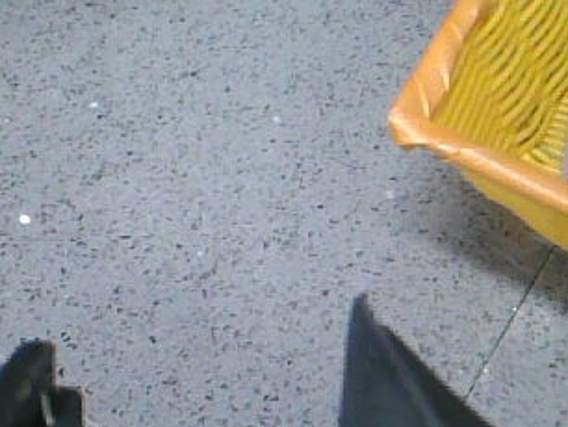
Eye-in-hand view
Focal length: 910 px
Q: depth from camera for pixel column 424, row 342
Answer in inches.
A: 13.4 inches
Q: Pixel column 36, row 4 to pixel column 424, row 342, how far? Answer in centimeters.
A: 23.9 centimeters
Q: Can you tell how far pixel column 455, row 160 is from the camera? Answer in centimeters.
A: 28.7 centimeters
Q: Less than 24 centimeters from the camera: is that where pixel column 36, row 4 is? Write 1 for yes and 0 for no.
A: 0
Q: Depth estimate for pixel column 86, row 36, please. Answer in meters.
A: 0.415 meters
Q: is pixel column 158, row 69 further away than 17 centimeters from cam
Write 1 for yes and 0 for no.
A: 1
